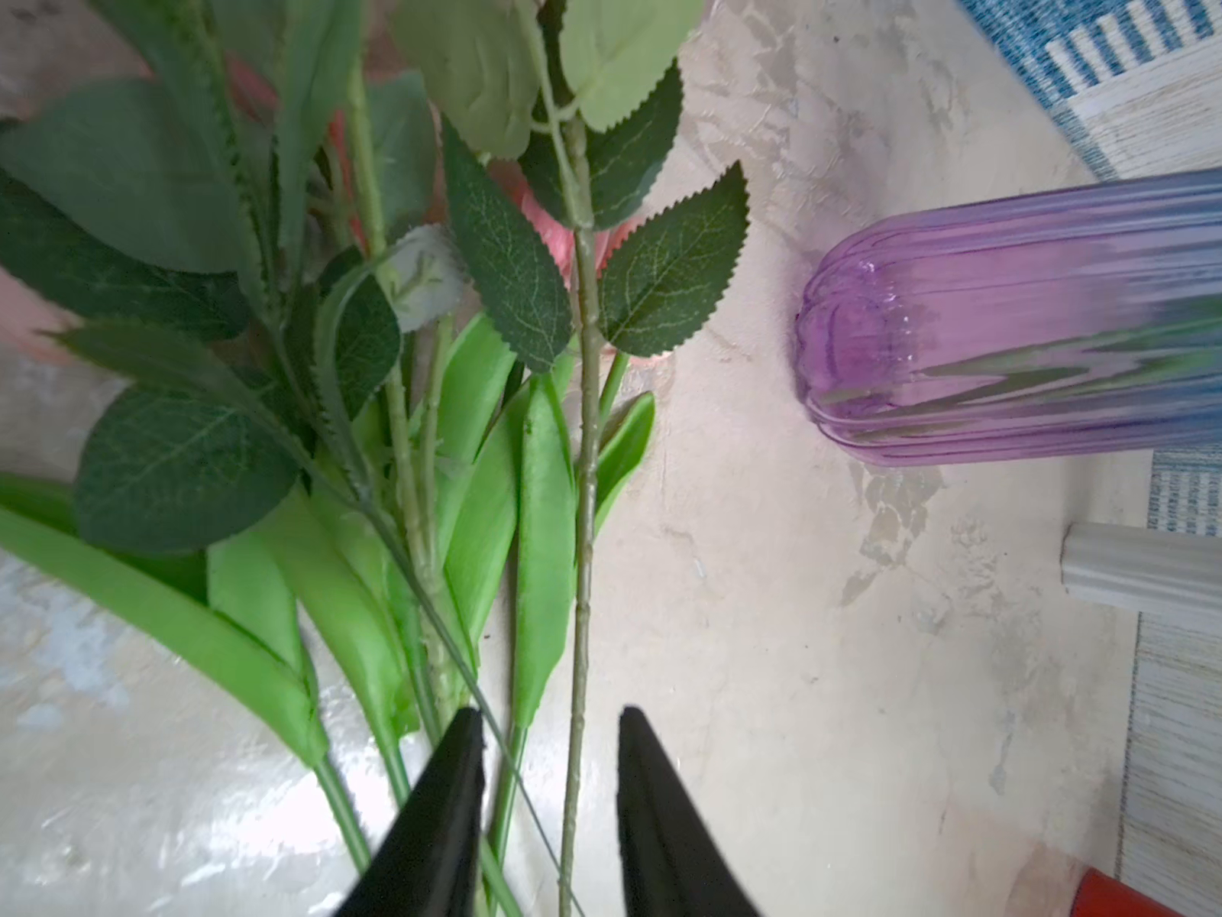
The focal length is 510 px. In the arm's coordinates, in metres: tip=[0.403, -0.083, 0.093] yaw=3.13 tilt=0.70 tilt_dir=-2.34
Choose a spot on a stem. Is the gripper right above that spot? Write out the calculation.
Stem: at (331, 785)
Spot straight below the gripper: (465, 650)
Gap right in the picture ≈ -0.031 m
Gap up in the picture ≈ -0.035 m
Picture right, in the arm's axes = (cos(yaw), sin(yaw)) = (cos(3.13), sin(3.13)) = (-1.000, 0.012)
Picture up, in the arm's axes = (-sin(yaw), cos(yaw)) = (-0.012, -1.000)
Move = gap right × picture right + gap up × picture up = -0.031 × (-1.000, 0.012) + (-0.035) × (-0.012, -1.000) = (0.031, 0.035) m
Target = tip + move = (0.403, -0.083) + (0.031, 0.035) = (0.434, -0.048) m
Distance to move = √(0.031² + 0.035²) = 0.047 m
Lined up (within 0.02 m)? 0.047 ≥ 0.02, so no
